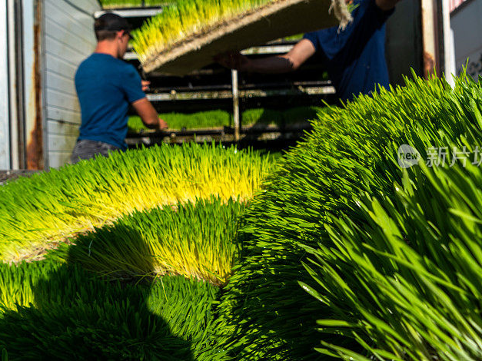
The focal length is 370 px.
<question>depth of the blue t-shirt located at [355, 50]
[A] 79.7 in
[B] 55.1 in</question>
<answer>A</answer>
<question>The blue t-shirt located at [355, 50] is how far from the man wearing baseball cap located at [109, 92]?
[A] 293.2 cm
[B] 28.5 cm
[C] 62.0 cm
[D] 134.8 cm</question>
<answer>D</answer>
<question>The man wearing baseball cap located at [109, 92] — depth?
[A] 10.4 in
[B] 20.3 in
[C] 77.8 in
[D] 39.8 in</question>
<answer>C</answer>
